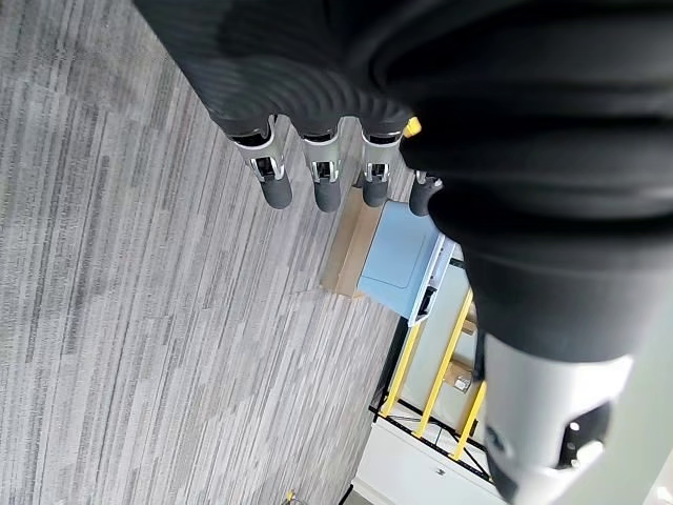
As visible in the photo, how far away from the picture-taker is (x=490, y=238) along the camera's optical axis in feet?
0.18

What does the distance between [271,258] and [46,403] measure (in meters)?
0.56

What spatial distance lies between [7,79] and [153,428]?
29.51 inches

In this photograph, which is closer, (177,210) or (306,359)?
(177,210)

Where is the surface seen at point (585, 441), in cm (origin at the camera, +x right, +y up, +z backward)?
(4.7, -3.3, -6.4)

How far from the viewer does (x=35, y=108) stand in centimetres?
40.9

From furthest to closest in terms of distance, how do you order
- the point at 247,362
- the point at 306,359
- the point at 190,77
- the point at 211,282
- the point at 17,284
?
the point at 306,359 > the point at 247,362 > the point at 211,282 > the point at 17,284 > the point at 190,77

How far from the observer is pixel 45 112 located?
1.378ft

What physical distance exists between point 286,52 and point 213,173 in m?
0.68

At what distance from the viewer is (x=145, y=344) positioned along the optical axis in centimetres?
70.4

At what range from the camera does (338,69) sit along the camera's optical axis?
7.2 centimetres

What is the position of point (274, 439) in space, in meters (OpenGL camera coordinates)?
(-0.295, -0.725, -1.417)

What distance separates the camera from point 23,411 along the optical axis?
0.54 meters

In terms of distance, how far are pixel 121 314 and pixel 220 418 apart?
547 mm

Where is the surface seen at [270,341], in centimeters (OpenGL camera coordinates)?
(-24.6, -23.8, -110.8)

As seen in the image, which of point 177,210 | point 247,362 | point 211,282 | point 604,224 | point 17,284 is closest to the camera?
point 604,224

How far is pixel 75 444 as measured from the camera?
25.35 inches

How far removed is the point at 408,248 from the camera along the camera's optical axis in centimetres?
114.6

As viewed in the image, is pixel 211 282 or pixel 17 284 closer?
pixel 17 284

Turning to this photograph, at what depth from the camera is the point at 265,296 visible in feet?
3.26

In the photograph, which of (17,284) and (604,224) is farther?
(17,284)

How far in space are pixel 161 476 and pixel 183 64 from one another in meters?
1.11

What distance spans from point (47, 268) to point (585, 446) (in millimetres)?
657
